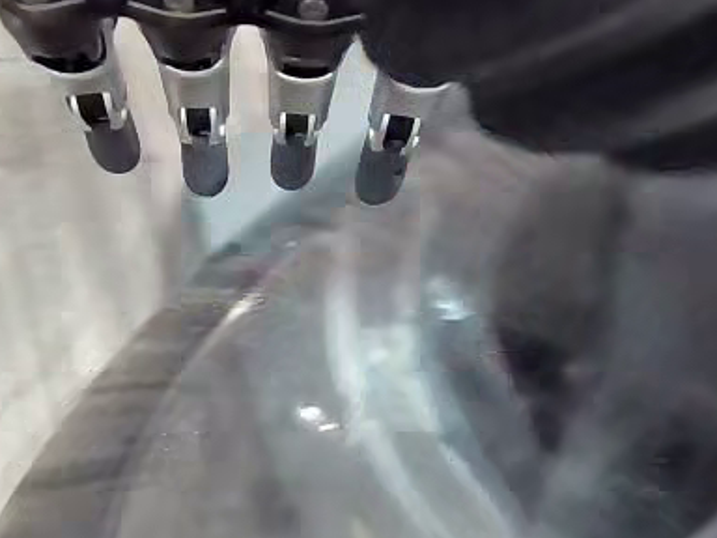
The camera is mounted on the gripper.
The spot at pixel <215, 303> lies at roughly 30.1 cm from the camera.
Of the spot at pixel <583, 71> and the spot at pixel <478, 150>, the camera is farther from the spot at pixel <478, 150>.
From where the picture was taken, the spot at pixel <512, 277> is about 37.1 cm away.
The picture puts the spot at pixel <615, 71> at a depth of 6.7 cm.
The spot at pixel <198, 419> appears at a camera distance of 28.7 cm.
The segment joining the spot at pixel <583, 71> and the spot at pixel <615, 71> has a length of 0.3 cm.
